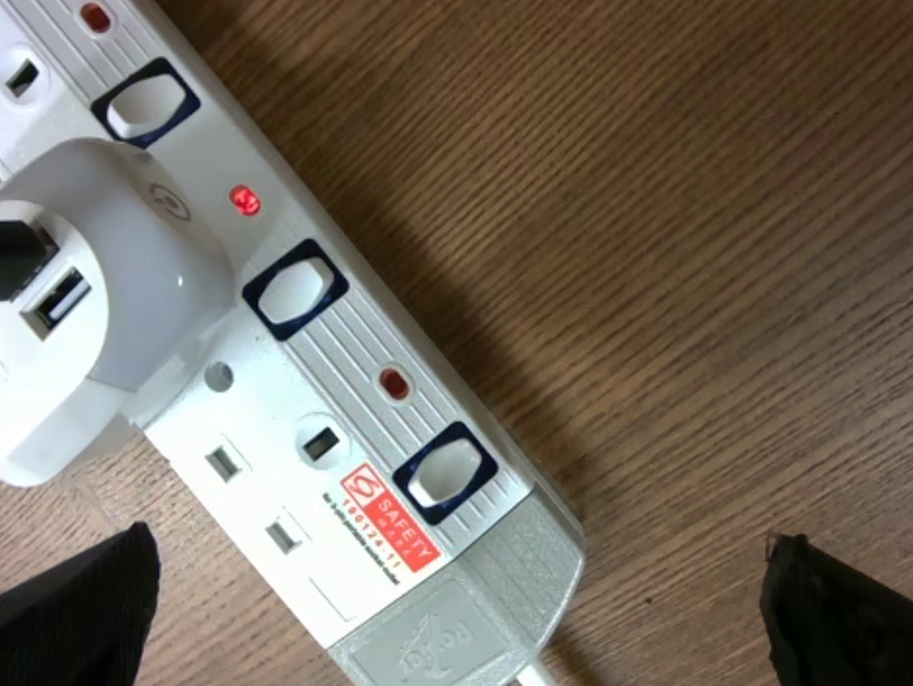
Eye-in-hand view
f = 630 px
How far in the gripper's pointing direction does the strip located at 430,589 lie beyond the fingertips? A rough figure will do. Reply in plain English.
36 millimetres from the fingertips.
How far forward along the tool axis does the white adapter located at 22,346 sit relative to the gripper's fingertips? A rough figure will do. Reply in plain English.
30 millimetres or so.
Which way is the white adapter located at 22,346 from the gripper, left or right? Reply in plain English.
Easy: left.
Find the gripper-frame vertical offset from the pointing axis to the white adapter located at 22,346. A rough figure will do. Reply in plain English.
Jog 22 millimetres up.
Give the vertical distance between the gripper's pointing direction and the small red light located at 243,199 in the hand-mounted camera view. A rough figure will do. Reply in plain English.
40 millimetres up relative to the gripper axis.
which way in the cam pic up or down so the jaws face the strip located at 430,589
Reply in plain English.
Camera frame says down.
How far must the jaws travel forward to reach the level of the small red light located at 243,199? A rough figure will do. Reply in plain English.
Approximately 71 millimetres.
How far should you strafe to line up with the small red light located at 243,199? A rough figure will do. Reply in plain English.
50 millimetres left, roughly.
